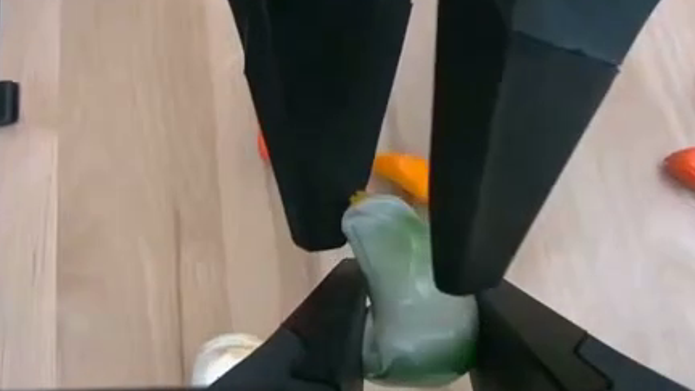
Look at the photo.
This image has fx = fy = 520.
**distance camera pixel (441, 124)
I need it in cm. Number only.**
6.5

